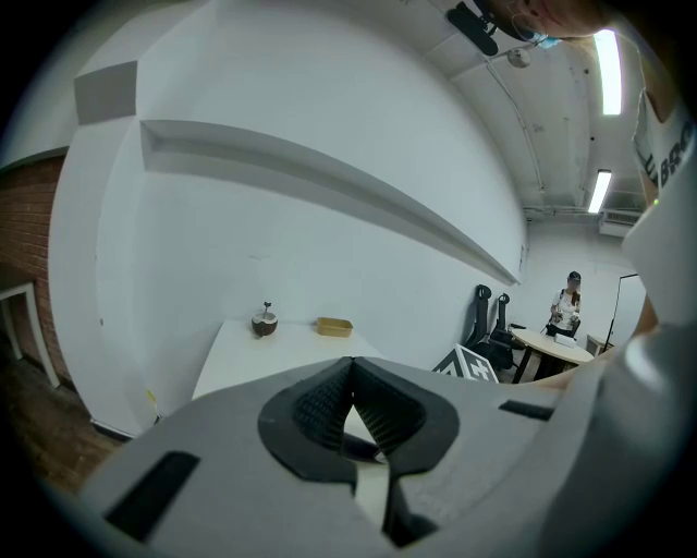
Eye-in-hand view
What's the depth to point 418,173? Round it.

About 84 cm from the camera.

What's the depth to point 425,323? Round it.

About 131 cm from the camera.

What's the depth to point 333,255? Round it.

About 83 cm from the camera.

